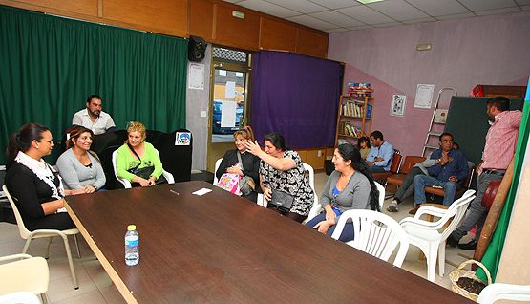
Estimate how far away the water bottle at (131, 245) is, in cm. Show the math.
Edges: (131, 224), (132, 266)
Real size ≈ 18.7 cm
Size in the image = √((132 - 131)² + (266 - 224)²) = 42 px
Focal length ≈ 320 px
Distance from the camera = focal length × real size / size in the image = 320 × 18.7 / 42 = 142.5 cm
